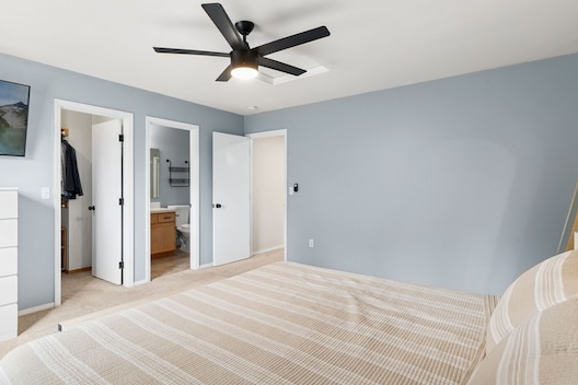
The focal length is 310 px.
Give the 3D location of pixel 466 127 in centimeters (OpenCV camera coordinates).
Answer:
(187, -69, 347)

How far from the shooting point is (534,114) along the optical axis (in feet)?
10.4

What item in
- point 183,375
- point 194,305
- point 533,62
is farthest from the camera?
point 533,62

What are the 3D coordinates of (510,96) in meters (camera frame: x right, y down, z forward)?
(2.17, -0.95, 3.25)

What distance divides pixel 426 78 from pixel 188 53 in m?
2.64

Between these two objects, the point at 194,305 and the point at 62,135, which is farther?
the point at 62,135

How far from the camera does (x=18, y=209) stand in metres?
2.61

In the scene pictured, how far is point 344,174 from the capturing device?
4255 millimetres

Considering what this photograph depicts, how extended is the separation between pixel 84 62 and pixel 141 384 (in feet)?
10.1

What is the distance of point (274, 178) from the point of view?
20.3ft

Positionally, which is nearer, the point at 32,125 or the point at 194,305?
the point at 194,305

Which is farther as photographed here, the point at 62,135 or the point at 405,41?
the point at 62,135

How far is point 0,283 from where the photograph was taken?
2.32 metres

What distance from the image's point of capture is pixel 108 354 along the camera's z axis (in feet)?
3.71

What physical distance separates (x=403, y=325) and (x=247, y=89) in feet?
10.3

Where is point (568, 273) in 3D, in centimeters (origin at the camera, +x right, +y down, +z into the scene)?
(94, 28, 113)

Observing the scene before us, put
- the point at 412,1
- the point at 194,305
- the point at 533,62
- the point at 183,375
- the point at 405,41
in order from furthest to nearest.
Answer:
1. the point at 533,62
2. the point at 405,41
3. the point at 412,1
4. the point at 194,305
5. the point at 183,375

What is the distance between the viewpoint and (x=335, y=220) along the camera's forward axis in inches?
171

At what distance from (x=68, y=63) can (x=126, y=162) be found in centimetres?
119

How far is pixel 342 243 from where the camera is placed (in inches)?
169

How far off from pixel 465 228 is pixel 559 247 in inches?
33.3

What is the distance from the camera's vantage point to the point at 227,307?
161 centimetres

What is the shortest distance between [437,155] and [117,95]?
3725 millimetres
